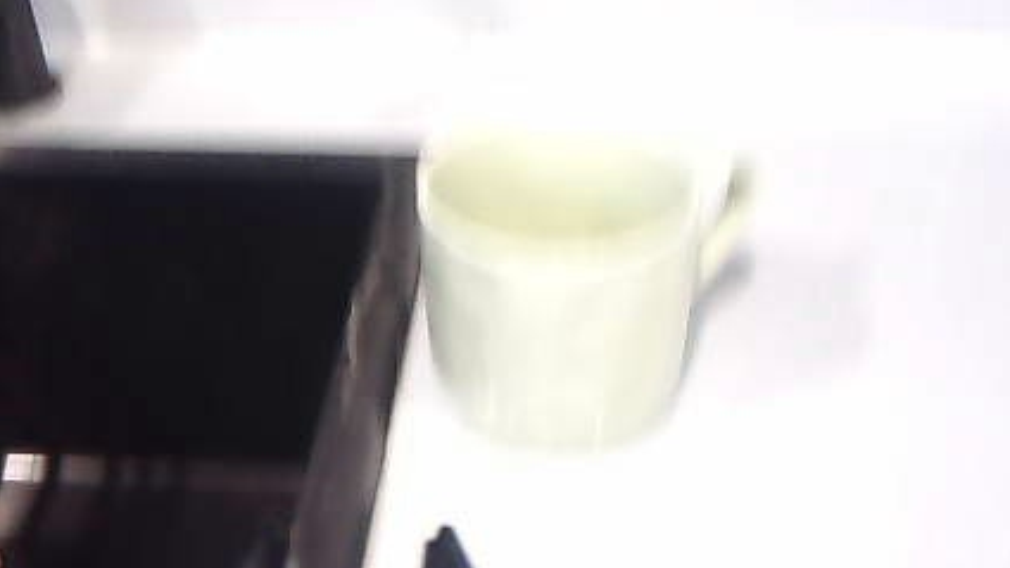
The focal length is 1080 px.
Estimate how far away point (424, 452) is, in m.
0.360
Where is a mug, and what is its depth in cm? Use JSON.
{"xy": [562, 288], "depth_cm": 31.5}
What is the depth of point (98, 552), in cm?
43.4
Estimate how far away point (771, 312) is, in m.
0.412
